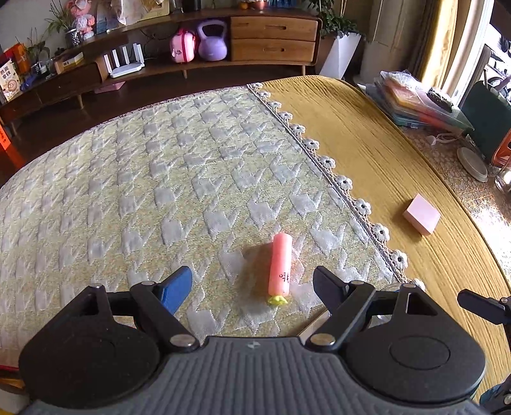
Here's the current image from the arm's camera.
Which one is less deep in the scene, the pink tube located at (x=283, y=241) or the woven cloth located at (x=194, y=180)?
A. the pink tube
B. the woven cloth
A
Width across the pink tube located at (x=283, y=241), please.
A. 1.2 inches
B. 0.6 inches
B
